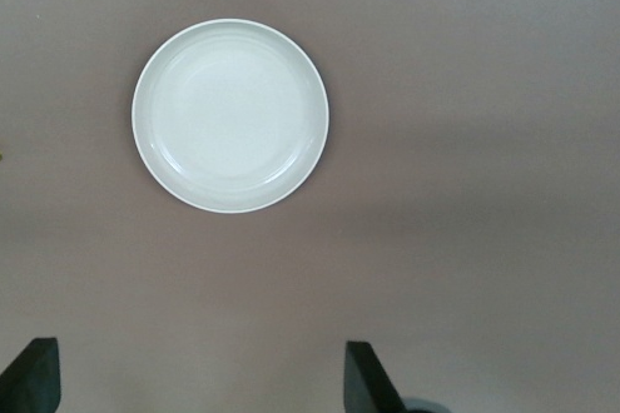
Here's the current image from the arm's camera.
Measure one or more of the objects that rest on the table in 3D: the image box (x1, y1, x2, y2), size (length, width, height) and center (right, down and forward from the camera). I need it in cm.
1. white plate: [132, 19, 328, 213]; [19.3, 19.2, 1.9]; [-8.1, -9.0, 49.3] cm

